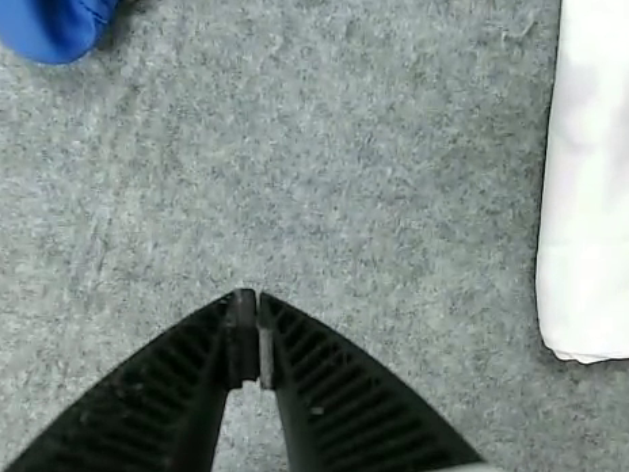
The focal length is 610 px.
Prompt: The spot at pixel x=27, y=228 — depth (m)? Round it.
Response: roughly 0.23 m

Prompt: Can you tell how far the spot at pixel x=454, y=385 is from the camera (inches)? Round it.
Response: roughly 10 in

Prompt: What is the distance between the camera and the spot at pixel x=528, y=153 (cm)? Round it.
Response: roughly 24 cm

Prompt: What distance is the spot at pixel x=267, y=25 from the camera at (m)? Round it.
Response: roughly 0.23 m

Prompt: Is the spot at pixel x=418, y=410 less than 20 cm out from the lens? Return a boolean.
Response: true

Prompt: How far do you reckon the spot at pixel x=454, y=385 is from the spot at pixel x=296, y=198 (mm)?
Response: roughly 103 mm

